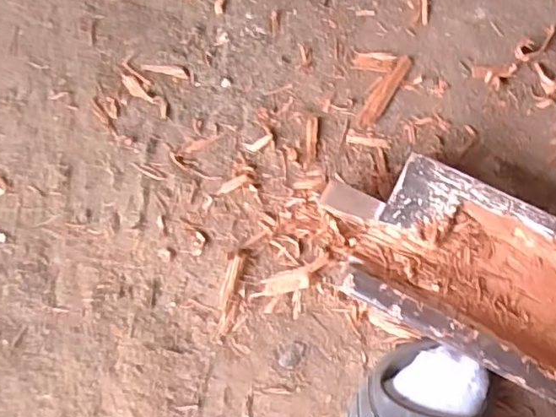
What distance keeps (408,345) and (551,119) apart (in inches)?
9.81

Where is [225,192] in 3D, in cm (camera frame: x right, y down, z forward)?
(-4.6, -1.6, 56.0)

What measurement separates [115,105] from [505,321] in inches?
16.80

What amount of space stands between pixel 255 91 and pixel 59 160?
0.21 meters

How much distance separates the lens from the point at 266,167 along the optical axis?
0.55 m

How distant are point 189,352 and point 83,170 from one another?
210mm

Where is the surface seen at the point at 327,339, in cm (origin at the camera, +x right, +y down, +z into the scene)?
(5.0, 12.3, 52.2)

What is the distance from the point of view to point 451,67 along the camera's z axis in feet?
1.65

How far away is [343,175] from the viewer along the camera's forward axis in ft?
1.73

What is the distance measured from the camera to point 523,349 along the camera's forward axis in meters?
0.43

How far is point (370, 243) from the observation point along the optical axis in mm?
471

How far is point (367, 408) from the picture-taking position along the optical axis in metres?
0.48

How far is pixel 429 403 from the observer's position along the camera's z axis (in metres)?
0.46

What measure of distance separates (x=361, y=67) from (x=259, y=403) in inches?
13.13

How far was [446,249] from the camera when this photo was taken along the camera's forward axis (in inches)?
17.85

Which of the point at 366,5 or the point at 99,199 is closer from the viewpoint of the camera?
the point at 366,5

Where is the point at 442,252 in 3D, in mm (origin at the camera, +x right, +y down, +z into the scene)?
(141, 38, 454)

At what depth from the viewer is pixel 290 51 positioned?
1.800 ft

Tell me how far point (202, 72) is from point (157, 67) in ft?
0.15
